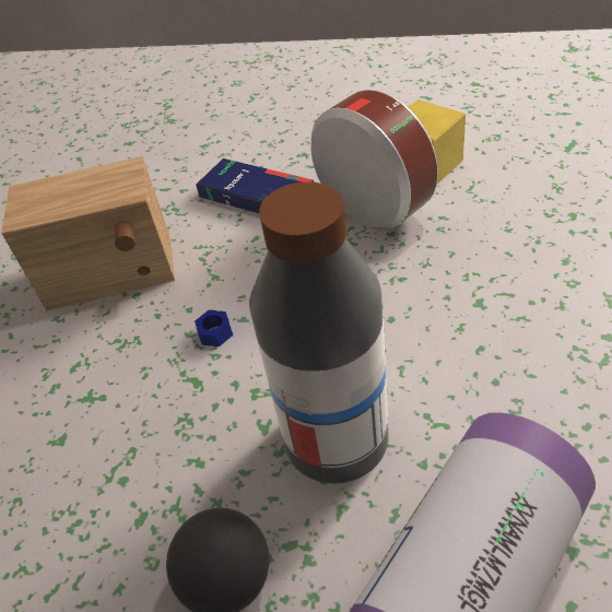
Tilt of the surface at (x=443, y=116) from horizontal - 0 deg
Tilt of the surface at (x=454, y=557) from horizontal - 3 deg
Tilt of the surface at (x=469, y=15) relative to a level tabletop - 90 deg
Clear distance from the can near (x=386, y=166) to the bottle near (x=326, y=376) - 4.7 inches
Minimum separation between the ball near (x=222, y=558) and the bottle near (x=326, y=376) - 1.5 inches
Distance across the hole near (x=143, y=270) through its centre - 0.3 inches
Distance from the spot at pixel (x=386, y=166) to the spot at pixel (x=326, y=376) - 7.0 inches
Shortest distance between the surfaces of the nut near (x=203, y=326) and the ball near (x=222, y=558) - 4.6 inches
